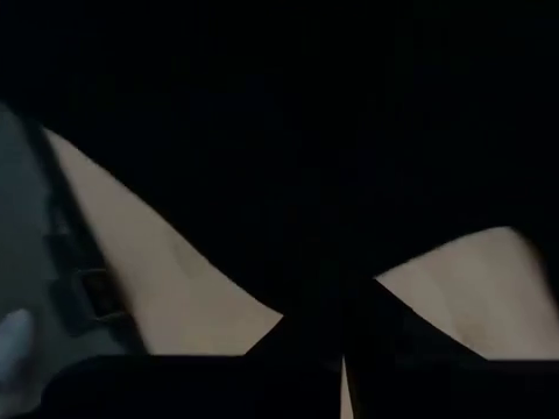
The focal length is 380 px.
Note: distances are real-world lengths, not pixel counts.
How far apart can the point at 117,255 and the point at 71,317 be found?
0.233ft

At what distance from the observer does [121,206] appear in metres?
0.358

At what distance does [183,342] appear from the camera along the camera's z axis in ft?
1.105

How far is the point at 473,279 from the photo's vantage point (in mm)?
312

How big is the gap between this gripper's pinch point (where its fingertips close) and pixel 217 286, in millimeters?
247

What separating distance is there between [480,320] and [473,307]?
0.012 meters

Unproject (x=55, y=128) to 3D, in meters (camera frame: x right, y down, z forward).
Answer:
(-0.211, -0.076, 0.369)

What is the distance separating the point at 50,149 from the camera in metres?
0.372

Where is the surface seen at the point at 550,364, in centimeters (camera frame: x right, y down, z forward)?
(2.5, 1.5, 3.3)

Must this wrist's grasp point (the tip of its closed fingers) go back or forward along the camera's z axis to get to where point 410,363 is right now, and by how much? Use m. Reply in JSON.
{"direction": "back", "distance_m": 0.055}

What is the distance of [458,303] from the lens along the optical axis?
31.2 centimetres

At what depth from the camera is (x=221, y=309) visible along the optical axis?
1.102 ft

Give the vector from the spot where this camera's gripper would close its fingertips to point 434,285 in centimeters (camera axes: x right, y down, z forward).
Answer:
(11.6, 4.6, 20.8)

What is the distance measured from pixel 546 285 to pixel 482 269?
0.055m

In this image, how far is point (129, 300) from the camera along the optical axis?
34.6 cm

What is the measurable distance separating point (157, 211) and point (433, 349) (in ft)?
1.062

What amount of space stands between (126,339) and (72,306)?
6.5cm

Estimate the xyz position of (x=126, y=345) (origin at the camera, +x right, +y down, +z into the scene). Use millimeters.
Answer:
(-134, 120, 340)

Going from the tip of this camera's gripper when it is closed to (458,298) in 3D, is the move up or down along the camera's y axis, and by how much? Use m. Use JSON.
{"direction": "down", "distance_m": 0.057}

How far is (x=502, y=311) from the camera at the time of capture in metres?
0.307

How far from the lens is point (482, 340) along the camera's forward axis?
0.306m

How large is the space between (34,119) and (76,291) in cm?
18.6
